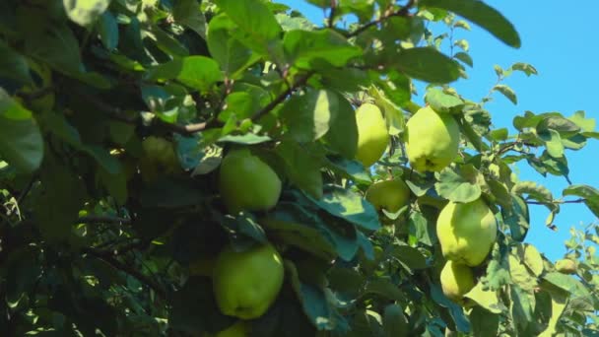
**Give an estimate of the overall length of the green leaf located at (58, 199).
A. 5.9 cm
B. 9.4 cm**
B. 9.4 cm

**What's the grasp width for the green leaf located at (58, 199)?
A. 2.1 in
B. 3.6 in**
A. 2.1 in

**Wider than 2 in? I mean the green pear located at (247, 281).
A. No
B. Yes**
B. Yes

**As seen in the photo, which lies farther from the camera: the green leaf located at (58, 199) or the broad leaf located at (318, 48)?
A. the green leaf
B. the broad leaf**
A. the green leaf

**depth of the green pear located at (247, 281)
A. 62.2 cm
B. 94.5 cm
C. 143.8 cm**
C. 143.8 cm

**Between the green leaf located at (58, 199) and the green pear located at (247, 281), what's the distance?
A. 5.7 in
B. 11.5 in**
B. 11.5 in

